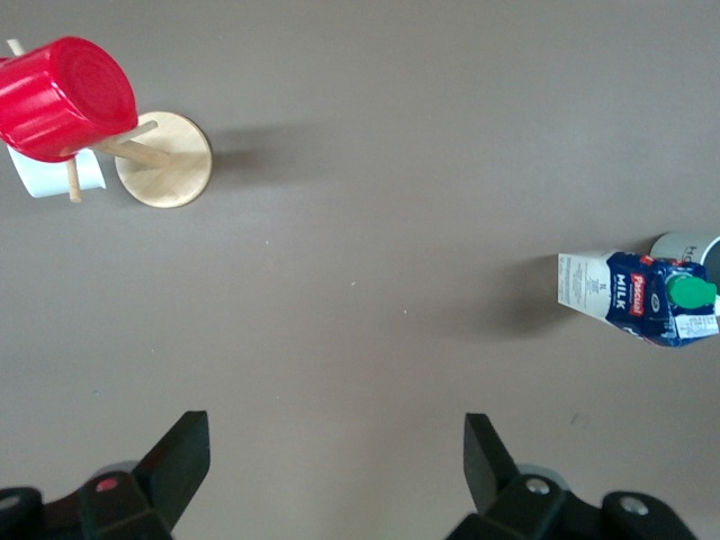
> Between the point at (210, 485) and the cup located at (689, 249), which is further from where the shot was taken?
the point at (210, 485)
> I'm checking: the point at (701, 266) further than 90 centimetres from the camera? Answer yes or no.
no
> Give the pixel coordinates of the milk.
(636, 297)
